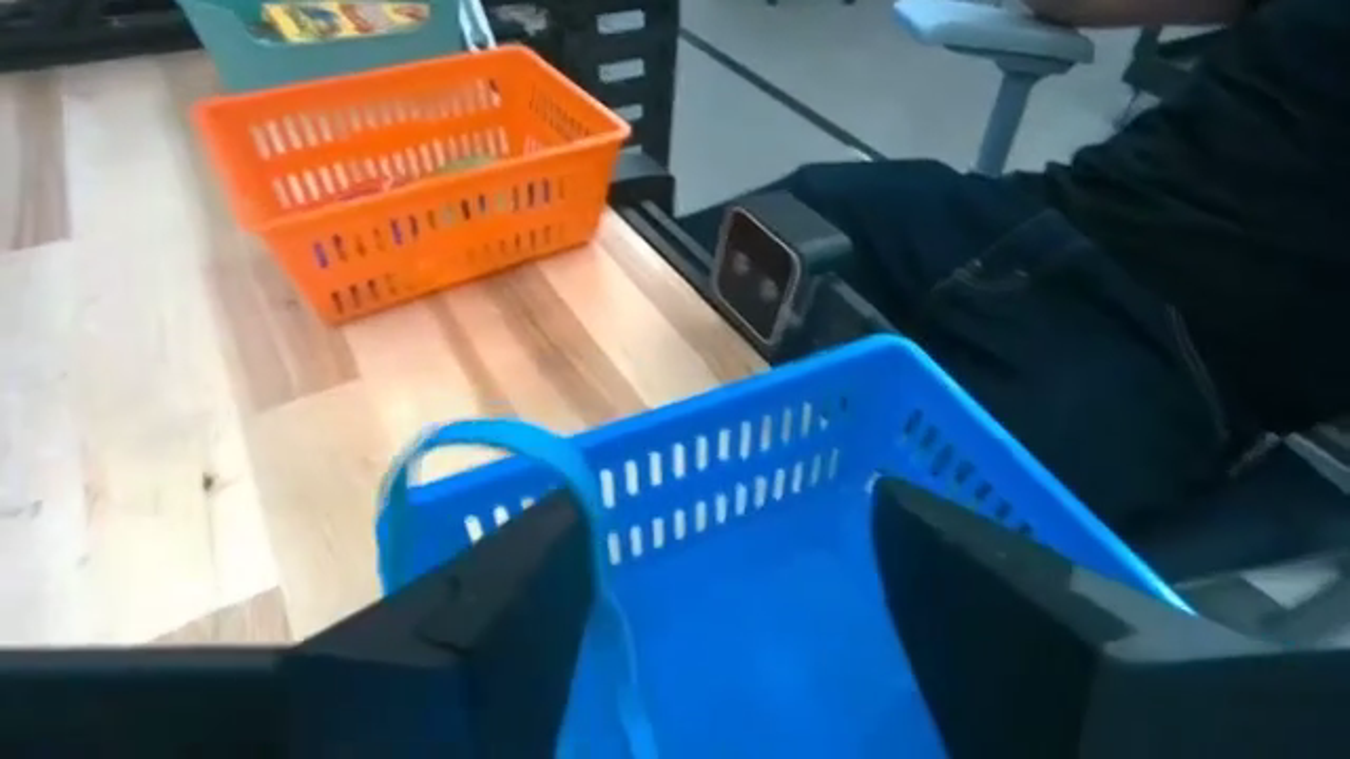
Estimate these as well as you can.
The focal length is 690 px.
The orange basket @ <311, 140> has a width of 144 mm.
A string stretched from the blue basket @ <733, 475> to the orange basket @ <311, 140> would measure 260 mm.
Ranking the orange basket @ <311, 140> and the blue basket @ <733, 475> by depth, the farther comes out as the orange basket.
